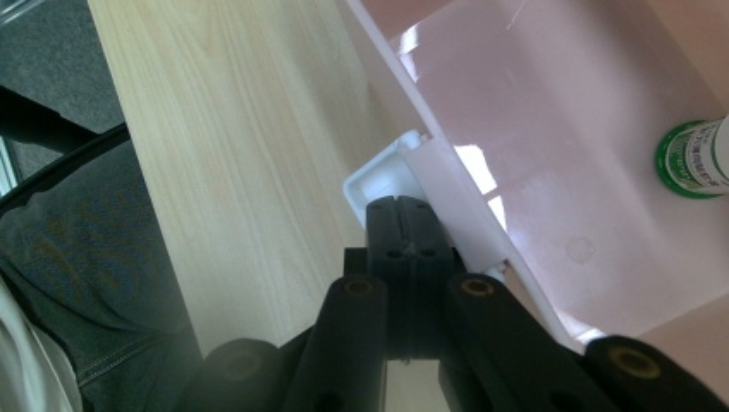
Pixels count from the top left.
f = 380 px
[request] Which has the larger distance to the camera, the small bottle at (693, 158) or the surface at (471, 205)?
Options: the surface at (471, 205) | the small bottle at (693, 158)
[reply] the small bottle at (693, 158)
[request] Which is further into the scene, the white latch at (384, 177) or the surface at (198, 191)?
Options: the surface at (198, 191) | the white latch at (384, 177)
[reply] the surface at (198, 191)
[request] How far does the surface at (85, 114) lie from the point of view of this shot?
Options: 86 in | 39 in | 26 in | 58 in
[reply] 39 in
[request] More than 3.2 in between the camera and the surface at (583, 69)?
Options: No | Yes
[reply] Yes
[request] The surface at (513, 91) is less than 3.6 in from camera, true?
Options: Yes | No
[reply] No
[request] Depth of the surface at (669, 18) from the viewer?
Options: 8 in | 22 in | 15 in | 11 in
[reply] 8 in
